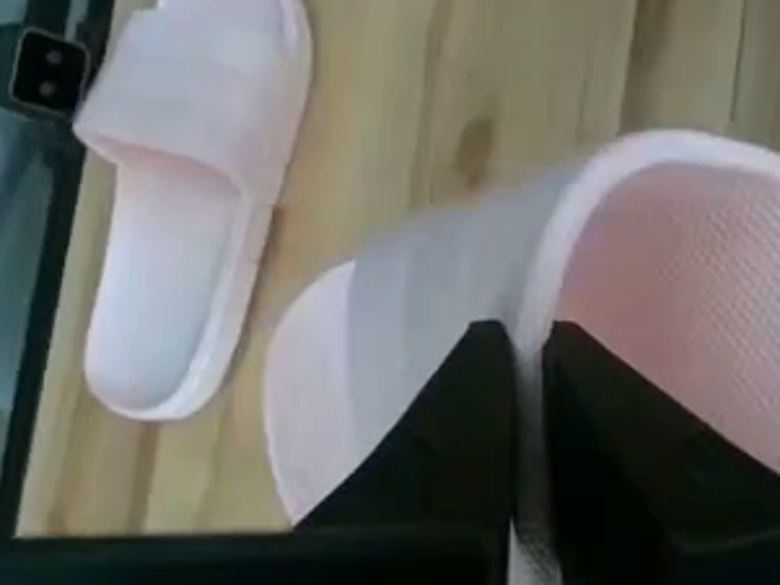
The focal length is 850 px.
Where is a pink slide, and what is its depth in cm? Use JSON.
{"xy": [193, 110], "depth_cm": 38.8}
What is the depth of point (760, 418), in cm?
14.7
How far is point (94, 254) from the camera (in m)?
0.479
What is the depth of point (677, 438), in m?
0.074
